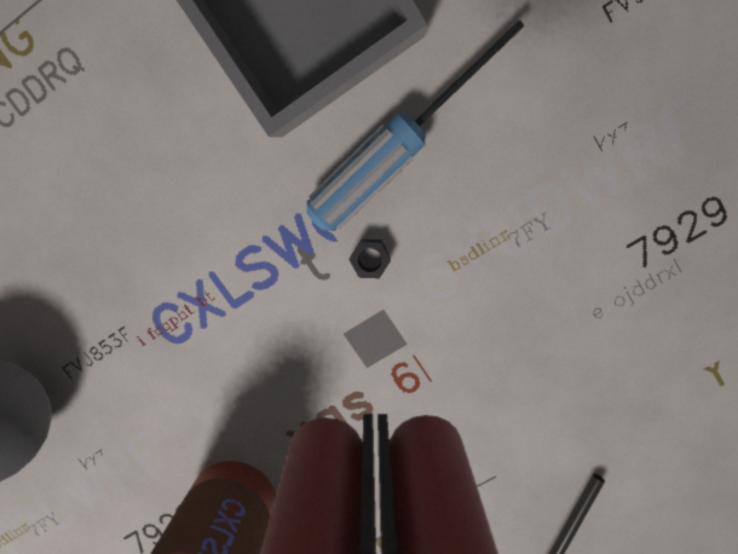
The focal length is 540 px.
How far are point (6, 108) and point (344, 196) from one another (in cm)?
15.5

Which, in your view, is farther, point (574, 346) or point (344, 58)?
point (574, 346)

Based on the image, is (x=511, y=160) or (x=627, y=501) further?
(x=627, y=501)

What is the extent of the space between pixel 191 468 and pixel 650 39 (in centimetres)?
28.8

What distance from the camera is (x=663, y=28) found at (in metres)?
0.22

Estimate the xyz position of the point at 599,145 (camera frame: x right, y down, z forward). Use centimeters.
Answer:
(9.8, -5.6, 22.9)

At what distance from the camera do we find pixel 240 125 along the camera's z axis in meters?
0.23

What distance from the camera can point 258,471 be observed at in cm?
27.4

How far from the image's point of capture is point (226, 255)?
0.819ft

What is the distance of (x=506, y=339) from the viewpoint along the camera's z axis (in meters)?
0.25

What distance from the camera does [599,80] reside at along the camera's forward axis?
223 mm

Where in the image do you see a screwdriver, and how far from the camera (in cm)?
(382,156), 21.7 cm

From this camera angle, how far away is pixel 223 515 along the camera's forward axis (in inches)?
9.31

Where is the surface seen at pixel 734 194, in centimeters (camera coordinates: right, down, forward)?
(15.6, -3.5, 23.0)

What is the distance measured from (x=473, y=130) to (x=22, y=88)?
7.72 inches

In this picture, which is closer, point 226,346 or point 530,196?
point 530,196

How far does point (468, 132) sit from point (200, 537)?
202mm

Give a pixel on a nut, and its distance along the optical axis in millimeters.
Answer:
(364, 270), 240 millimeters

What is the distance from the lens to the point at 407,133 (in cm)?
21.5
